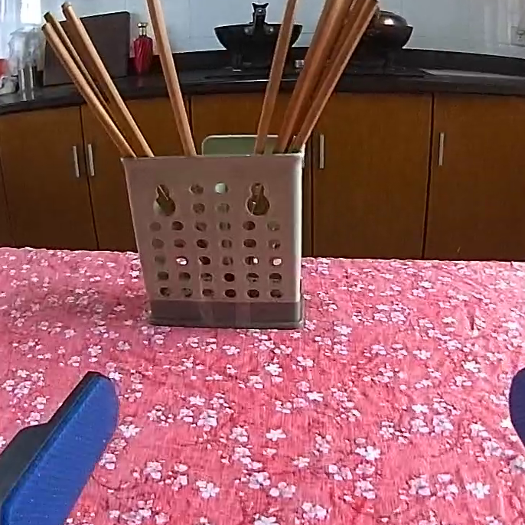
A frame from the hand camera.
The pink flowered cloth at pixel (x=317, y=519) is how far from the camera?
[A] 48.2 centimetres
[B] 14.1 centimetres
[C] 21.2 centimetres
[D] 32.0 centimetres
C
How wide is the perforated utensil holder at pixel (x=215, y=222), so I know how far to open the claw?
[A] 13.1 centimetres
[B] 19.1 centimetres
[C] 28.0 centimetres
A
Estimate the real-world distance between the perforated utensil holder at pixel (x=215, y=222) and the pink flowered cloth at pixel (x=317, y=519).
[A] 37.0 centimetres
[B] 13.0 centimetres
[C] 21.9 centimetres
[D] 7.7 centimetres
C
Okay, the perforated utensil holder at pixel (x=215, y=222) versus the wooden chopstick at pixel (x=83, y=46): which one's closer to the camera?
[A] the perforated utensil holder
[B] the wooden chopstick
B
